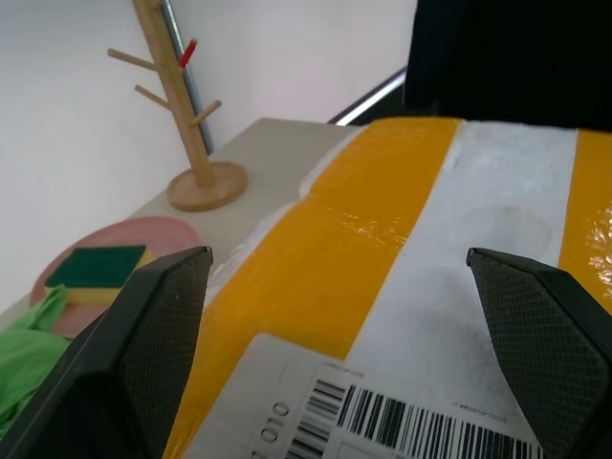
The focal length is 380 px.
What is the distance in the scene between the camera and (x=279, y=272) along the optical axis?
0.14m

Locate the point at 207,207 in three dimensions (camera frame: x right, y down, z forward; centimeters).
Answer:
(-14.6, -3.4, 56.0)

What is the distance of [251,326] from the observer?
118mm

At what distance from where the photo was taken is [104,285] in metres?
0.43

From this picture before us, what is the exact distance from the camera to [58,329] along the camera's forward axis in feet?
1.32

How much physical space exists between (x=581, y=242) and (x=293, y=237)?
10.0 cm

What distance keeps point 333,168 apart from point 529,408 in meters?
0.13

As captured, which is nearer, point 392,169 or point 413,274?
point 413,274

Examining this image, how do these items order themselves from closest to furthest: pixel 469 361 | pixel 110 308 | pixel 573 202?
pixel 110 308 < pixel 469 361 < pixel 573 202

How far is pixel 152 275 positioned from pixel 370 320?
0.07 m

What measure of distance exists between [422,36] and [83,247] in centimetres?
69.0

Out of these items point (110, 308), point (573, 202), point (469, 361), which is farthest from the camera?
point (573, 202)

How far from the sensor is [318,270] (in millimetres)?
132

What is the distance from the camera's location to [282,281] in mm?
131

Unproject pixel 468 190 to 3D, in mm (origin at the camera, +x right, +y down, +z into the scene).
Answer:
(66, -16, 153)

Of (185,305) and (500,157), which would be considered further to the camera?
(500,157)

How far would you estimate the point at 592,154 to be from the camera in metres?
0.16

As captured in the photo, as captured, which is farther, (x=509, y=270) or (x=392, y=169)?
(x=392, y=169)

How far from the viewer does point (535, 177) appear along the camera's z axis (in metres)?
0.15

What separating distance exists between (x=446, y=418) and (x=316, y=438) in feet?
0.10

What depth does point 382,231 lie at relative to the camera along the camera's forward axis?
0.14 metres

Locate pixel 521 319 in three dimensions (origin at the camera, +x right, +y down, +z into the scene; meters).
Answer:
(0.046, 0.019, 0.079)
